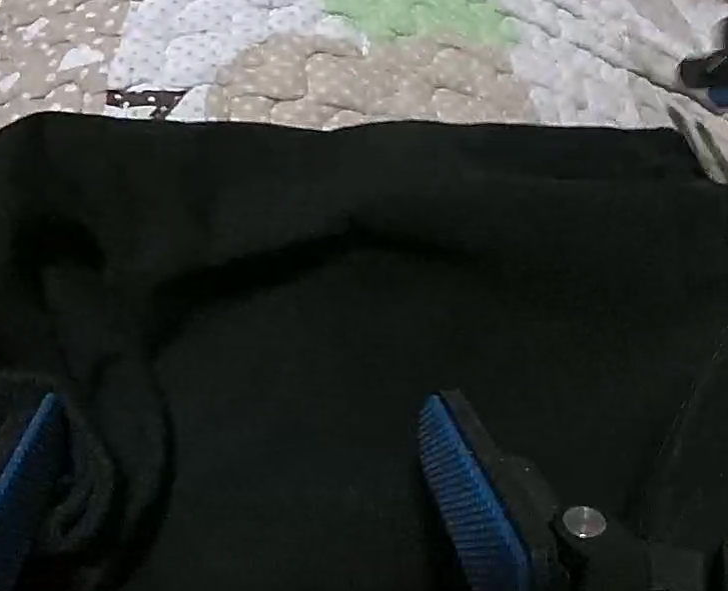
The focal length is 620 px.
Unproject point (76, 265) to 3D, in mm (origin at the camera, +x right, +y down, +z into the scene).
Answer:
(-64, -6, 127)

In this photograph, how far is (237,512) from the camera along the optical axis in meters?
0.121

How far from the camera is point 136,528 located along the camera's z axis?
11.2 cm

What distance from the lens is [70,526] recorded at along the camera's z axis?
0.105m

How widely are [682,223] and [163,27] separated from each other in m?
0.200

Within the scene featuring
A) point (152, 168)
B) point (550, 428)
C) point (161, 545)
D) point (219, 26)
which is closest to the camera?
point (161, 545)

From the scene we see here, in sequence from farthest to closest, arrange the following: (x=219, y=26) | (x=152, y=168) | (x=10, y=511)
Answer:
(x=219, y=26) → (x=152, y=168) → (x=10, y=511)

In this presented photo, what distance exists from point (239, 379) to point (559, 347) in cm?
9.3

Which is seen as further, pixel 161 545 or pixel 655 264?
pixel 655 264

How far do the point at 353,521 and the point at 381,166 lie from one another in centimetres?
9.0

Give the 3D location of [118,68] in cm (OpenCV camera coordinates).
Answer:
(-7.7, -7.2, 17.6)

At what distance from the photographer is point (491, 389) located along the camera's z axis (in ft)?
0.526

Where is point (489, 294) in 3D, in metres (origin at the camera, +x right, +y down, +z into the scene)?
(0.035, 0.000, 0.169)

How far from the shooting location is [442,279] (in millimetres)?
165

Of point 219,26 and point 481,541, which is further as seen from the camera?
point 219,26

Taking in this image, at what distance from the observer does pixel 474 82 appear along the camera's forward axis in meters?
0.228

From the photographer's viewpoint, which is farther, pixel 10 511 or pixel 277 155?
pixel 277 155

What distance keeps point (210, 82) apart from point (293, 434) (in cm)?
11.5

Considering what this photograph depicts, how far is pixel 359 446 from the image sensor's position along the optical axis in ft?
0.448

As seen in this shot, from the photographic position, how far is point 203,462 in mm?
125

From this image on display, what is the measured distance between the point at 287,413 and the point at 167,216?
53 mm

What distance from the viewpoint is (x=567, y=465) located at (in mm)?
162

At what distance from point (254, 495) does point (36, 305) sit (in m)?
0.062
